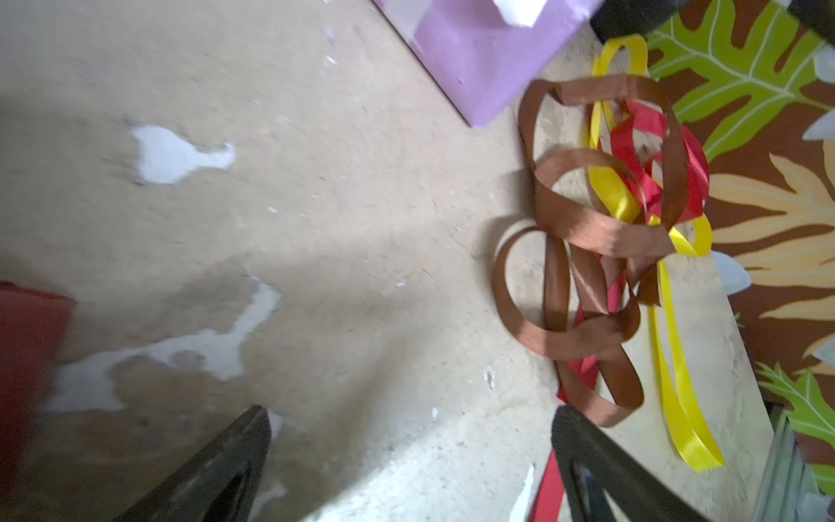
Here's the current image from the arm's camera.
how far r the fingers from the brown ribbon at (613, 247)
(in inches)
approx 6.1 in
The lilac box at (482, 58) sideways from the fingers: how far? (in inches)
About 1.4 in right.
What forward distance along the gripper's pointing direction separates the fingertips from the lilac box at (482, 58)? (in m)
0.120 m forward.
